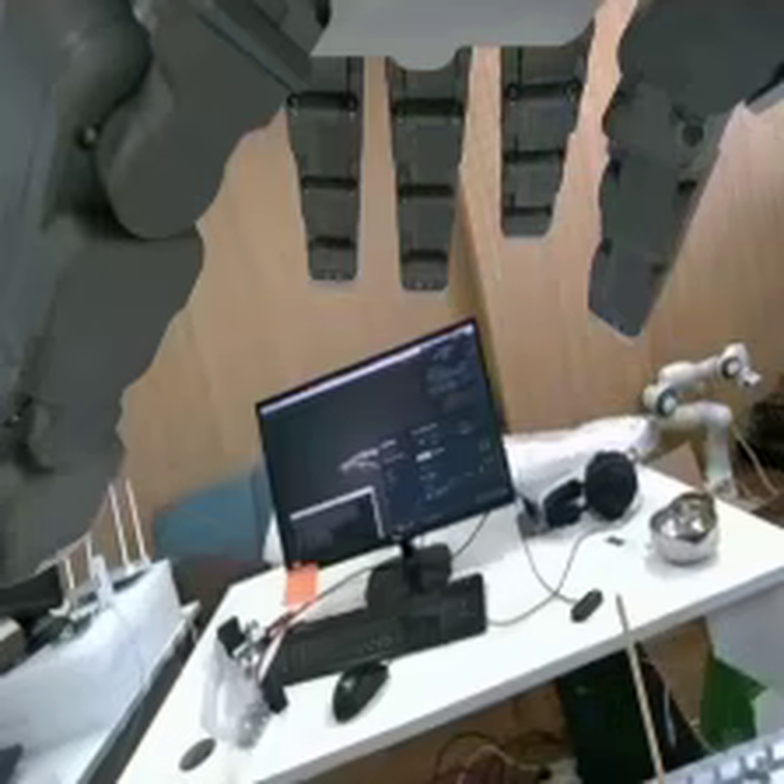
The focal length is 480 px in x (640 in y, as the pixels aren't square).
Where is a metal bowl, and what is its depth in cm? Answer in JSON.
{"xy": [687, 530], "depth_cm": 82.7}
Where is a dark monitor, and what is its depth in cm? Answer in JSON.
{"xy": [400, 446], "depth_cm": 109.4}
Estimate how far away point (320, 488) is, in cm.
111.2
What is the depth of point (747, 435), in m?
2.817
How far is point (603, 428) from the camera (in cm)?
120.4
